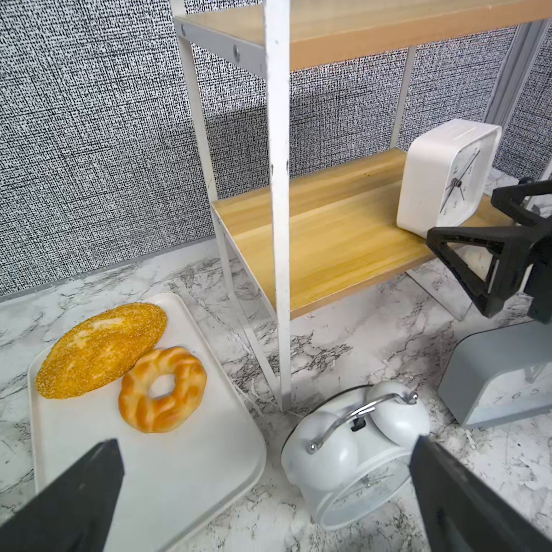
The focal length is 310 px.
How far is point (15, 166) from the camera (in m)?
0.477
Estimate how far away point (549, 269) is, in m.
0.216
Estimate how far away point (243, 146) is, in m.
0.584
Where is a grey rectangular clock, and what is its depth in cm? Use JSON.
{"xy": [526, 373], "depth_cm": 27.6}
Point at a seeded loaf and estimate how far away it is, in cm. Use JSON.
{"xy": [100, 350], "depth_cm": 37.5}
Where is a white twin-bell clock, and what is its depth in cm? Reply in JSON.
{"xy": [353, 454], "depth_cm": 21.3}
